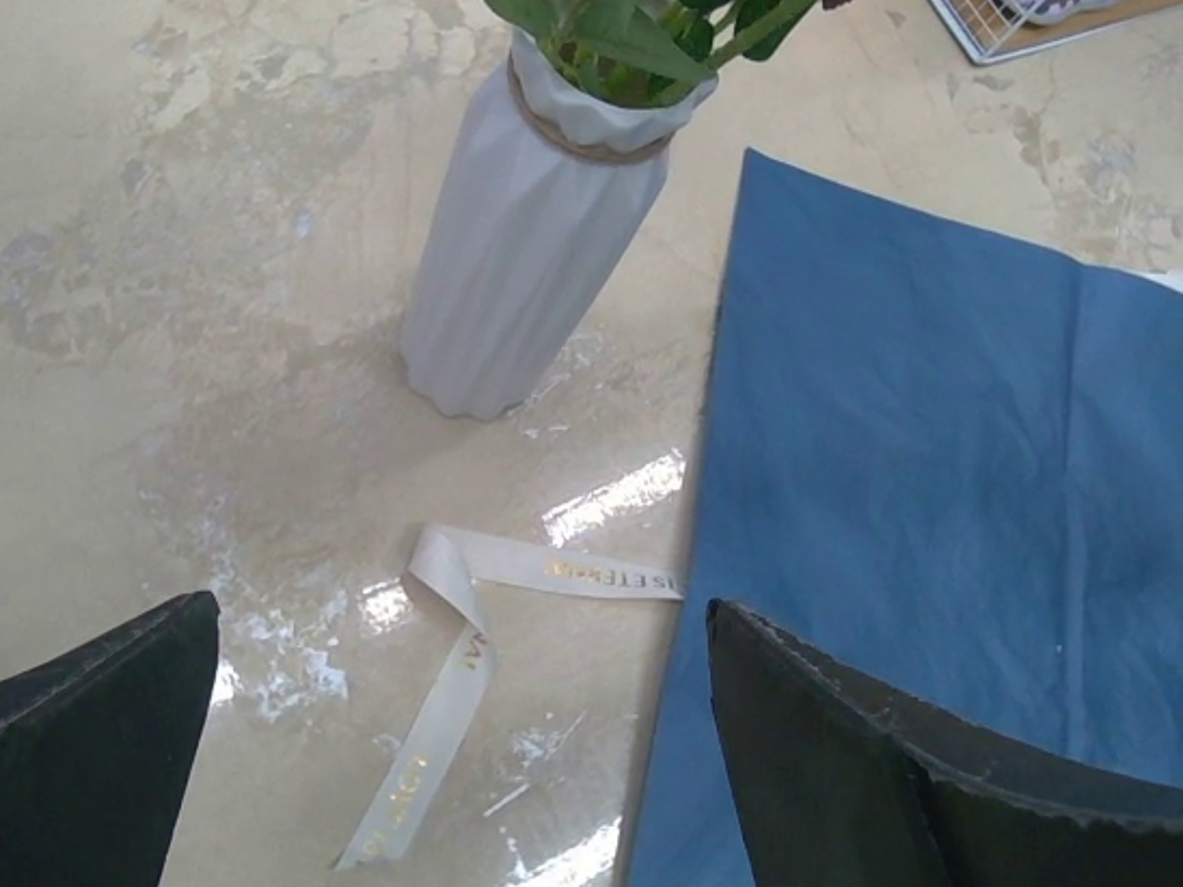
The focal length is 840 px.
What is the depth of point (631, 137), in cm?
26.0
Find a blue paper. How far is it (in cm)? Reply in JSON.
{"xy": [940, 484], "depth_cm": 53.9}
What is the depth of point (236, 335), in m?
0.46
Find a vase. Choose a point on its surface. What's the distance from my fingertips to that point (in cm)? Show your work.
Where the fingertips would meet: at (459, 618), depth ~ 14.8 cm
Vase: at (558, 171), depth ~ 27.6 cm
Forward = object depth - fingertip depth = 27.6 - 14.8 = 12.8 cm
Right of the fingertips ~ 2.5 cm
Down from the fingertips ~ -12.6 cm
Distance = sqrt(forward**2 + right**2 + down**2) = sqrt(12.8**2 + 2.5**2 + (-12.6)**2) = 18.1 cm
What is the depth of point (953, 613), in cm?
51.3
